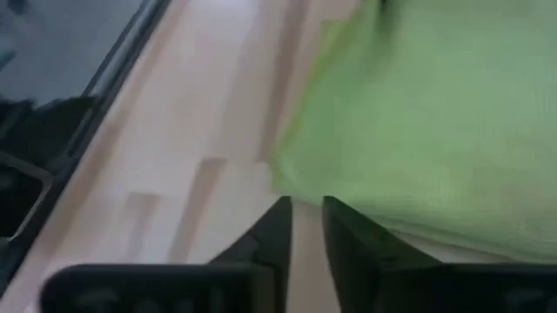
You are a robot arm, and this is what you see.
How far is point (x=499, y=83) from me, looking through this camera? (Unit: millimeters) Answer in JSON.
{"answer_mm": 144}

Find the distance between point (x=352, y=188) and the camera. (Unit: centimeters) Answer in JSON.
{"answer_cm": 14}

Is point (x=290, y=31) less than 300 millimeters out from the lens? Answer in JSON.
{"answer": true}

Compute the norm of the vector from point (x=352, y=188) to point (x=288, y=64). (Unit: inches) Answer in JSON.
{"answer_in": 4}

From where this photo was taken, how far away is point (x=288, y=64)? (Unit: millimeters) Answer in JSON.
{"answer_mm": 193}

